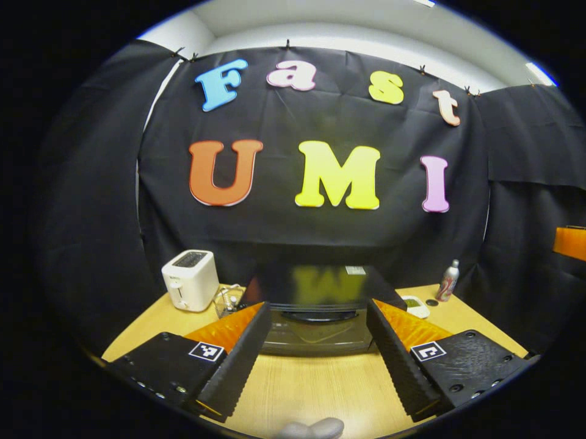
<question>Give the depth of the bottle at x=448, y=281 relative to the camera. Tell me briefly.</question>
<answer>From where the picture was taken, the bottle at x=448, y=281 is about 471mm away.</answer>
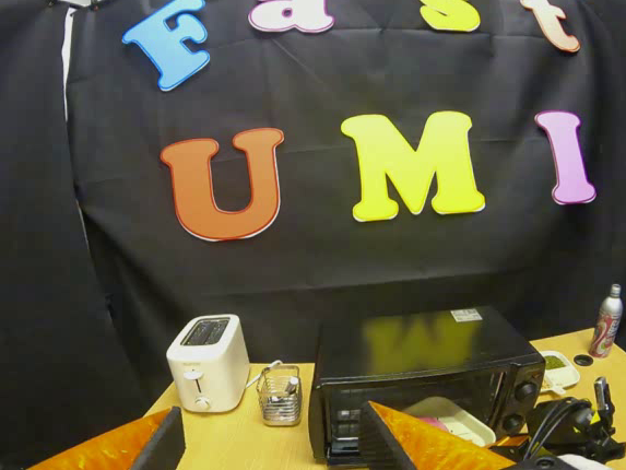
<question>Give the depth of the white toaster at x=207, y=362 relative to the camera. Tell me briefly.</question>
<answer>From where the picture was taken, the white toaster at x=207, y=362 is about 536mm away.</answer>
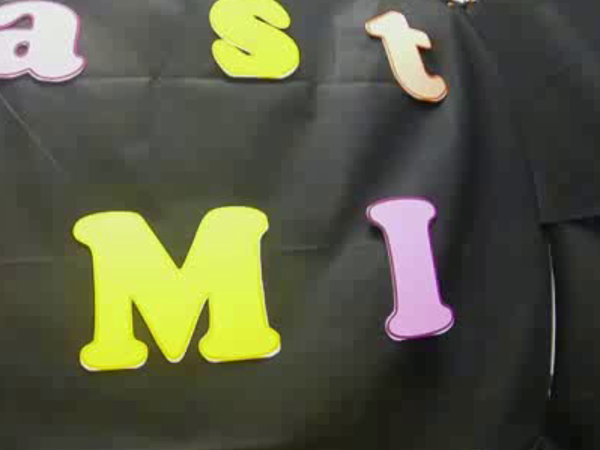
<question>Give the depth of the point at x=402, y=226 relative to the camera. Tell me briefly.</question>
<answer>From where the picture was taken, the point at x=402, y=226 is about 933mm away.</answer>
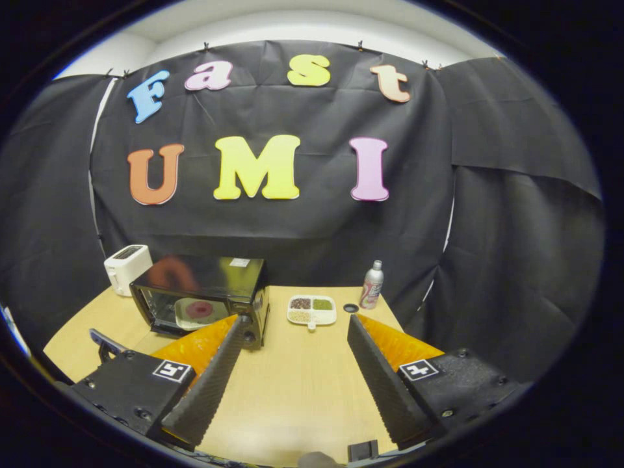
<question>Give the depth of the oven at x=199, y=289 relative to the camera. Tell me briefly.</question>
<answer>From where the picture was taken, the oven at x=199, y=289 is about 407mm away.</answer>
